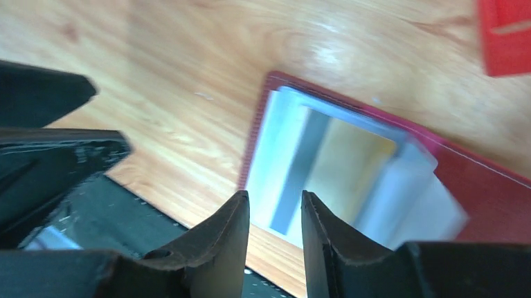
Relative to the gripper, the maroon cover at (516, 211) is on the right.
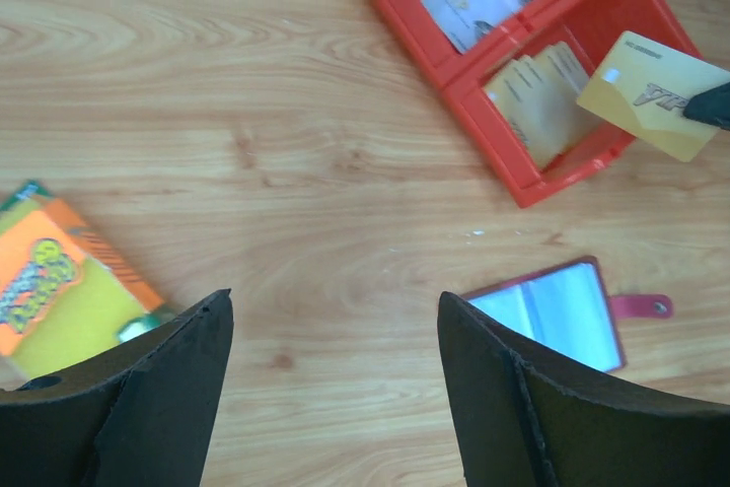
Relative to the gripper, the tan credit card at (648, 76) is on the right.
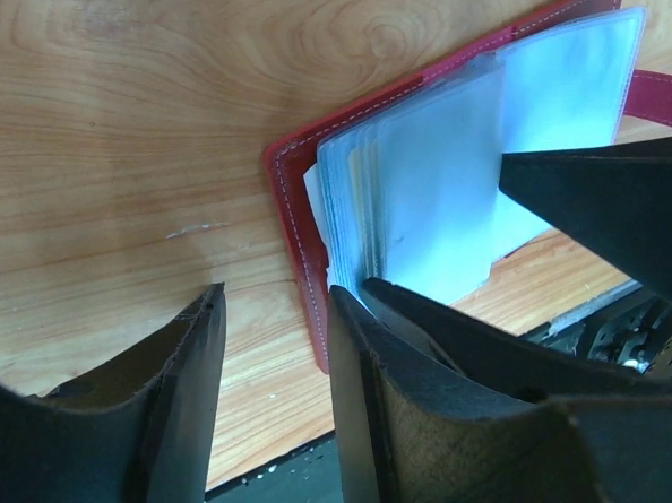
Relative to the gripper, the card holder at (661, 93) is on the right.
